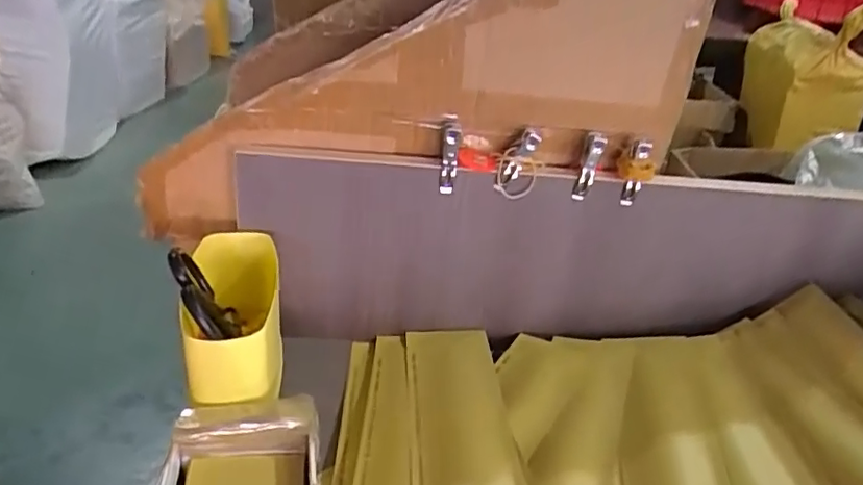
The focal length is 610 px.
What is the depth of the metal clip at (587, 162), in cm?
53.4
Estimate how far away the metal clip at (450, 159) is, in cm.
53.4
